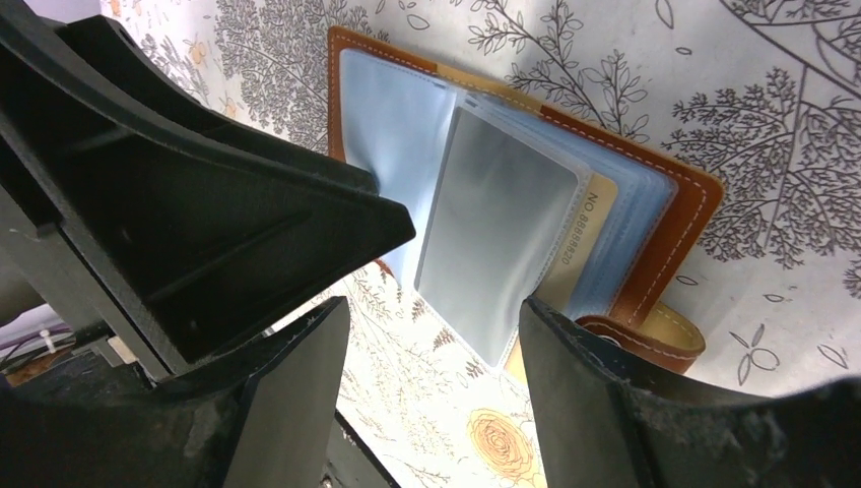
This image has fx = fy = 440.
**To drag the orange-gold card at (586, 238) toward the middle of the image, which side of it do you hold, left or right?**
left

**If the gripper is at the image centre, which way, right or left, must it move in the image to get away from the orange-gold card at (586, 238)?**
left

